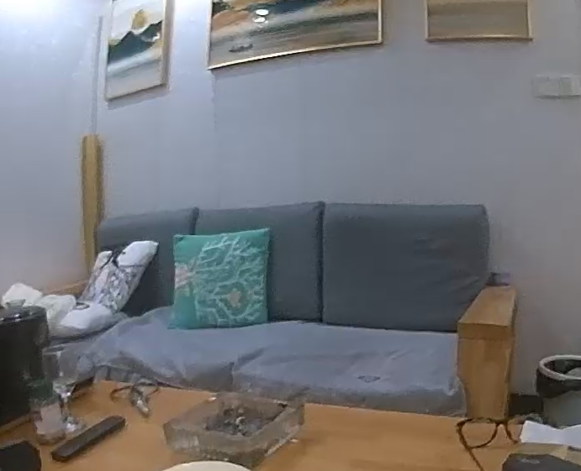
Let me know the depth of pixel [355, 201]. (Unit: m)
Approx. 2.037 metres
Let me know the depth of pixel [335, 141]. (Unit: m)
Approx. 2.068 metres
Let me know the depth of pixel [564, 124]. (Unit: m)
Approx. 1.690 metres
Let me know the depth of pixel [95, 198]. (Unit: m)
Approx. 2.596 metres
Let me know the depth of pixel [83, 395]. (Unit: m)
Approx. 0.927 metres
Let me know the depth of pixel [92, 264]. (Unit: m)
Approx. 2.570 metres
